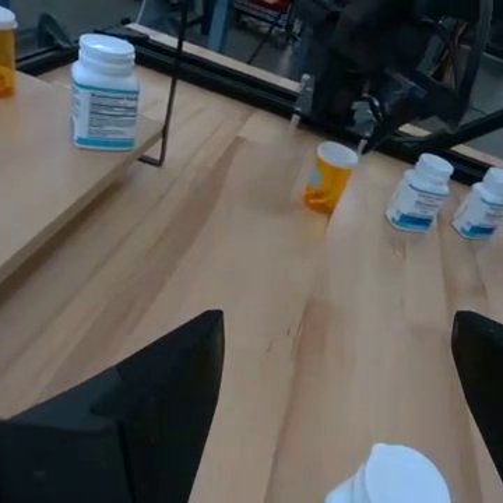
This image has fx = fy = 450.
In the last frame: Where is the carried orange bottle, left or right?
Right
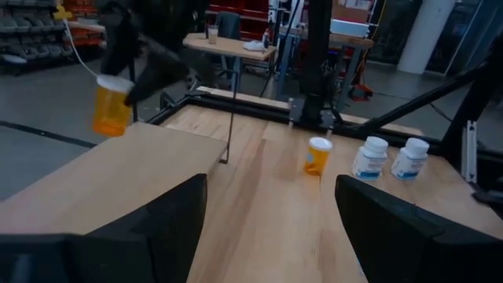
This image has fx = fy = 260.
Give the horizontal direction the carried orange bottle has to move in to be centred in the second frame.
Right
